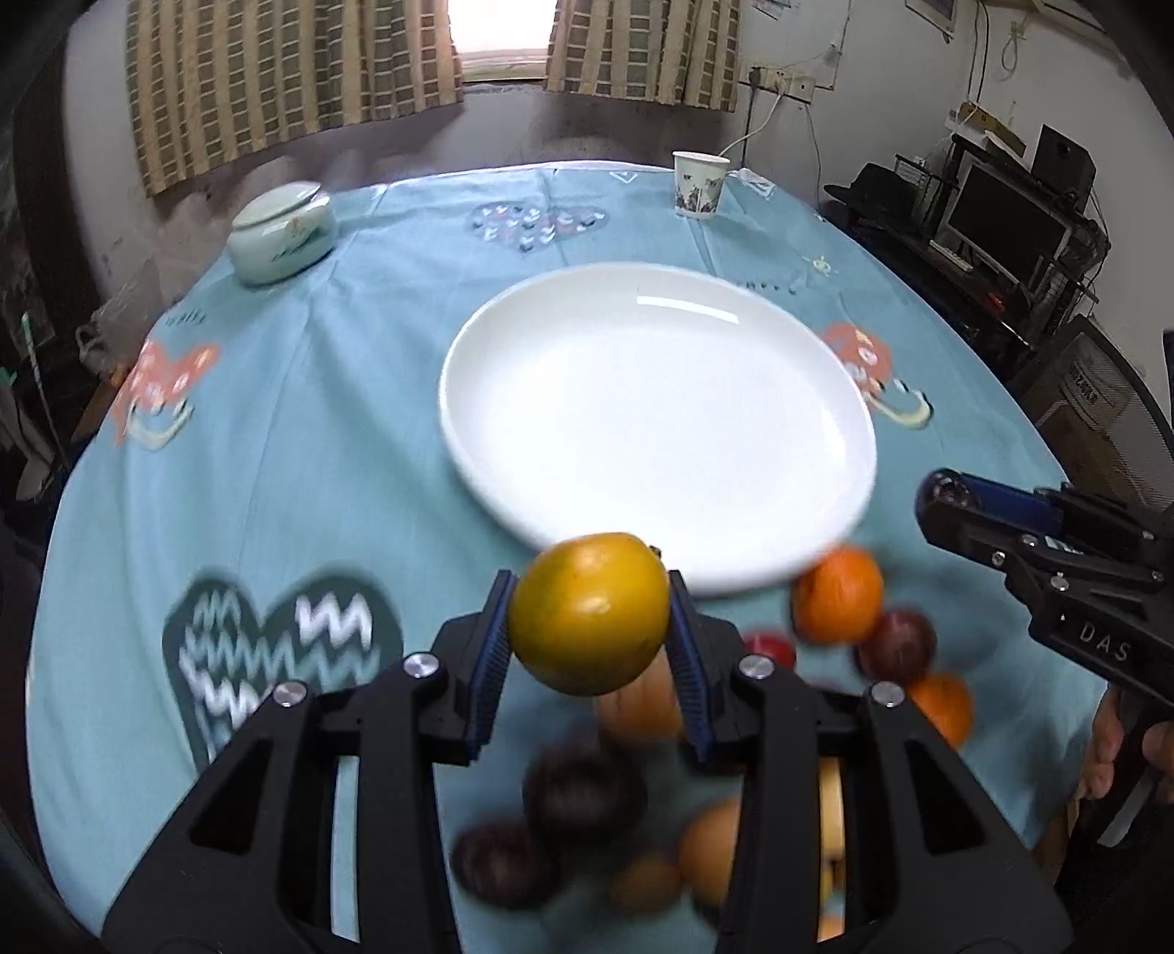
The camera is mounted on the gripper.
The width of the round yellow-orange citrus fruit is 3.7 cm.
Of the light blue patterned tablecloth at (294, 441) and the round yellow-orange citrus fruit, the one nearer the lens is the round yellow-orange citrus fruit.
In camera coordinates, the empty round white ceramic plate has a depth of 22.8 cm.
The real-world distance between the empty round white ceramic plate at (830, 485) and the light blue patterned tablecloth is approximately 32.3 cm.
